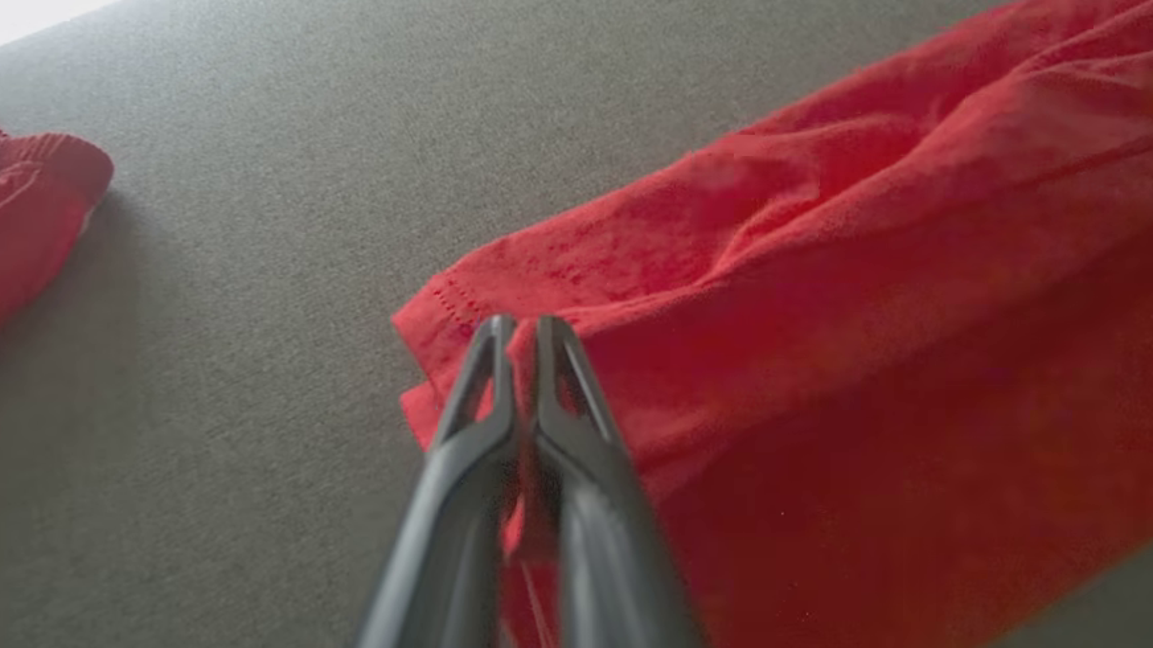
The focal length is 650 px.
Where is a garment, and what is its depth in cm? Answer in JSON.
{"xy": [965, 312], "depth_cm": 13.9}
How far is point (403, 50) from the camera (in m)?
0.257
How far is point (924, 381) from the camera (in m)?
0.148
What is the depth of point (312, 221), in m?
0.210
